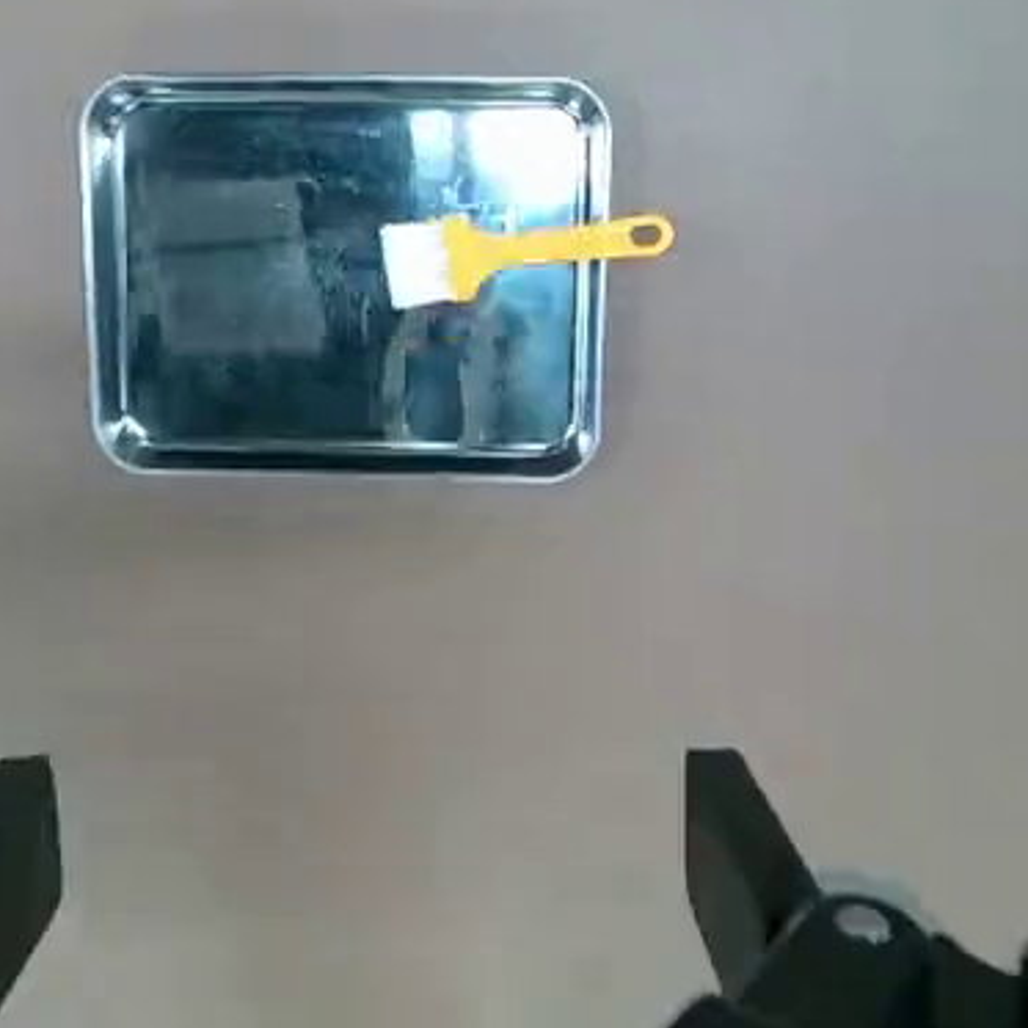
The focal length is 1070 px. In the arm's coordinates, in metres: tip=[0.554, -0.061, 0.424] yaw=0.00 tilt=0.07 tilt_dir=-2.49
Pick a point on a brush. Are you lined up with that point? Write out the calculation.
Brush: pixel (445, 257)
Spot straight below the gripper: (468, 364)
Gap right in the picture ≈ -0.011 m
Gap up in the picture ≈ 0.057 m
Picture right, in the arm's axes = (cos(yaw), sin(yaw)) = (cos(0.00), sin(0.00)) = (1.000, 0.000)
Picture up, in the arm's axes = (-sin(yaw), cos(yaw)) = (0.000, 1.000)
Move = gap right · picture right + gap up · picture up = -0.011 · (1.000, 0.000) + 0.057 · (0.000, 1.000) = (-0.011, 0.057) m
Target = tip + move = (0.554, -0.061) + (-0.011, 0.057) = (0.543, -0.004) m
Distance to move = √((-0.011)² + 0.057²) = 0.058 m
Lined up (within 0.02 m)? 0.058 ≥ 0.02, so no
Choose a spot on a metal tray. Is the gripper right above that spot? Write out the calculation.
Metal tray: pixel (254, 351)
Spot straight below the gripper: (468, 364)
Gap right in the picture ≈ -0.114 m
Gap up in the picture ≈ 0.007 m
Picture right, in the arm's axes = (cos(yaw), sin(yaw)) = (cos(0.00), sin(0.00)) = (1.000, 0.000)
Picture up, in the arm's axes = (-sin(yaw), cos(yaw)) = (0.000, 1.000)
Move = gap right · picture right + gap up · picture up = -0.114 · (1.000, 0.000) + 0.007 · (0.000, 1.000) = (-0.114, 0.007) m
Target = tip + move = (0.554, -0.061) + (-0.114, 0.007) = (0.440, -0.054) m
Distance to move = √((-0.114)² + 0.007²) = 0.114 m
Lined up (within 0.02 m)? 0.114 ≥ 0.02, so no
